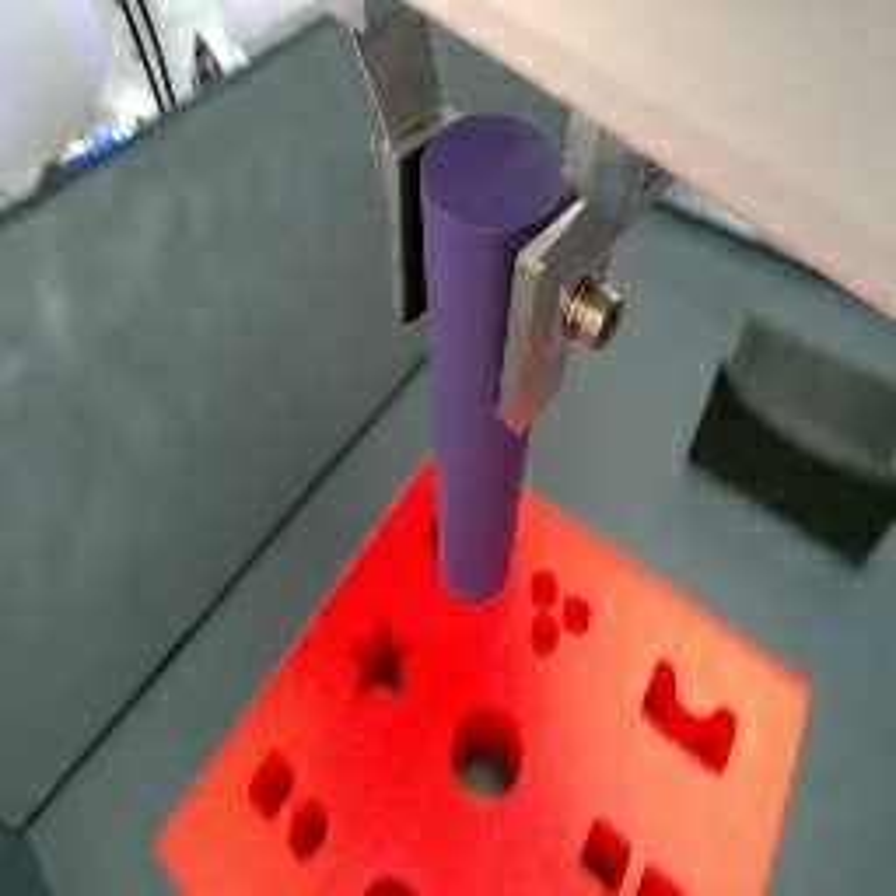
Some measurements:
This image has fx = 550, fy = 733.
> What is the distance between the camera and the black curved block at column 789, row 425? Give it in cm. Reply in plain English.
Roughly 41.5 centimetres from the viewpoint.
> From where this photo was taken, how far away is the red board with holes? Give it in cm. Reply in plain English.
It's 27.0 centimetres away.
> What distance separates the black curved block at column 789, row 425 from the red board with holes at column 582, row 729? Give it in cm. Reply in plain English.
It's about 27.1 centimetres.
